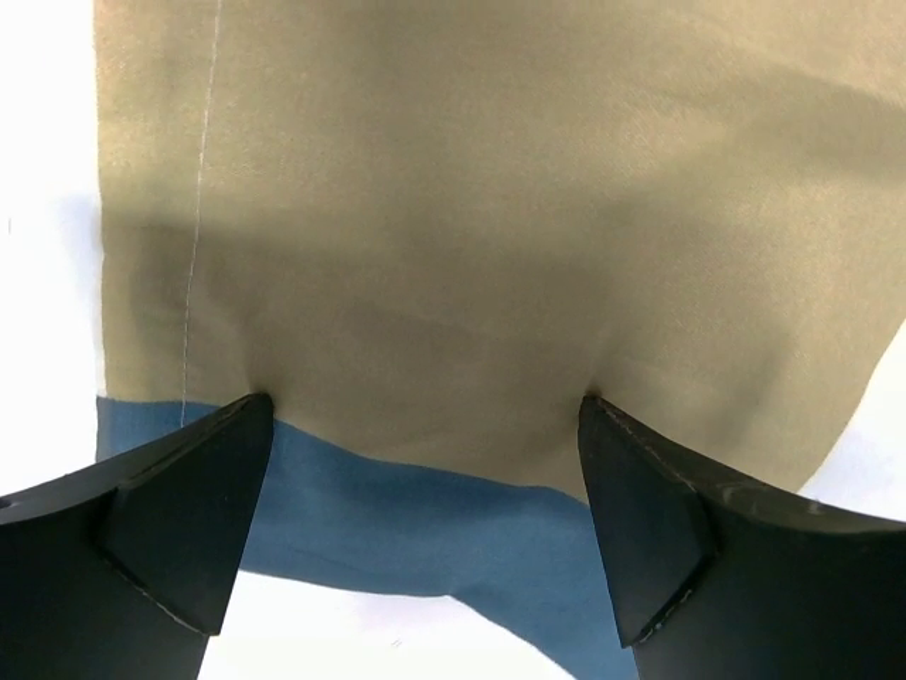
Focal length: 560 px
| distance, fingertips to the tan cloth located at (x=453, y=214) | 2in |
